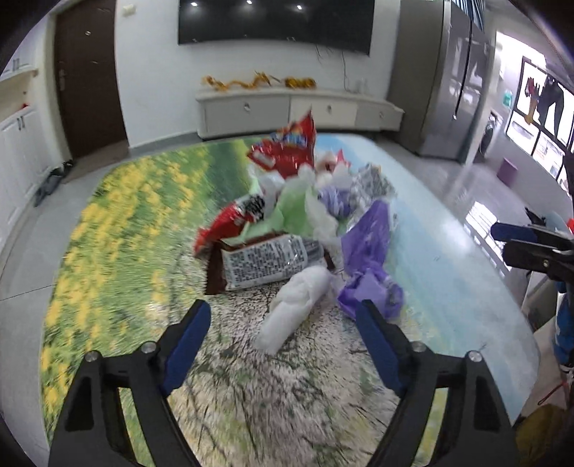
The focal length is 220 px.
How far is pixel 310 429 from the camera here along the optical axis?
107mm

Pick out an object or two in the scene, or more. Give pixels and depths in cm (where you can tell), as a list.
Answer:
- brown-edged wrapper [267,262]: 16.8 cm
- grey fridge [441,83]
- TV cabinet [298,108]: 137.7 cm
- white crumpled wad [296,305]: 15.4 cm
- purple wrapper [370,259]: 16.3 cm
- dark door [88,79]

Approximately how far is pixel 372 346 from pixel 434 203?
0.322 m

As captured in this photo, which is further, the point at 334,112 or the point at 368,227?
the point at 334,112

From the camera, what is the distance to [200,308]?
0.095m

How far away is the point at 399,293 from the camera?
0.471 feet

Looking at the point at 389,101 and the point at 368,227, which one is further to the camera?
the point at 389,101

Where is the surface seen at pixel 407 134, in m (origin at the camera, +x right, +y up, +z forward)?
(1.205, 1.047, 1.719)

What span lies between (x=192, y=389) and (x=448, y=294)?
0.836ft

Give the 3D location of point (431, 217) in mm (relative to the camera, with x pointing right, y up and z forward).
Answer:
(218, 37, 272)

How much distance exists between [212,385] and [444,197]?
5.555 ft

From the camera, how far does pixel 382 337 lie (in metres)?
0.077

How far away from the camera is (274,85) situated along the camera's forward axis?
4.475 feet

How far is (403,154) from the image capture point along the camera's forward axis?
169.2 cm

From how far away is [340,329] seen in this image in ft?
0.526

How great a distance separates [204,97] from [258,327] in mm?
1444

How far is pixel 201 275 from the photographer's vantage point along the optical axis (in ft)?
0.617

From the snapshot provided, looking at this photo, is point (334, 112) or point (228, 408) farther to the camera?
point (334, 112)
